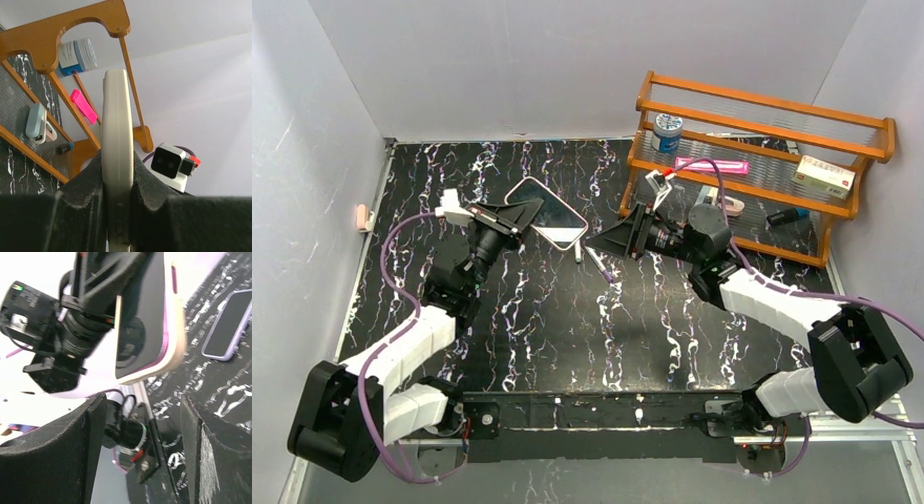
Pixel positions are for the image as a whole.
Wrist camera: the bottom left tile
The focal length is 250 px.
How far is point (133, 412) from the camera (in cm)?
65.3
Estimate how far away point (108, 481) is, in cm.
61.7
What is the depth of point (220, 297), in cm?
58.0
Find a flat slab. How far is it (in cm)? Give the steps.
Location: (229, 323)
Edges: (214, 359), (245, 289)
Size in the image = √((245 − 214)² + (359 − 289)²) = 77 px
Actual size ≈ 15.8 cm
Distance = focal length × actual size / size in the image = 250 × 15.8 / 77 = 51.3 cm
